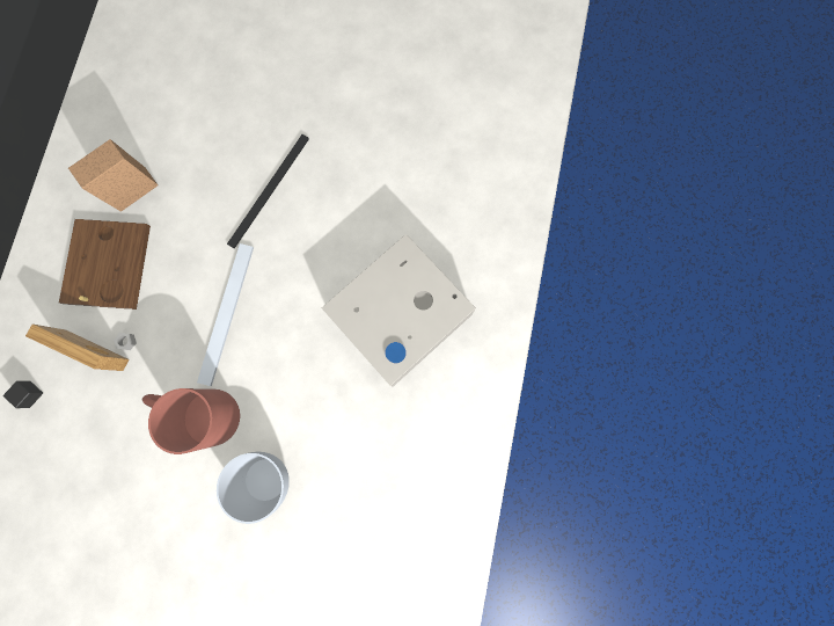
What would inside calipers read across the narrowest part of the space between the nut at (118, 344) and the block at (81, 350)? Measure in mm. 9
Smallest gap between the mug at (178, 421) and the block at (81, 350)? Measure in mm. 83
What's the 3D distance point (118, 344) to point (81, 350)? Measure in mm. 60
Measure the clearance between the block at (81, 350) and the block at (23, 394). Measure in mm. 74
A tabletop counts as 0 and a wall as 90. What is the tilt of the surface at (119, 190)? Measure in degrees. 90
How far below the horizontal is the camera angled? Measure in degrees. 81
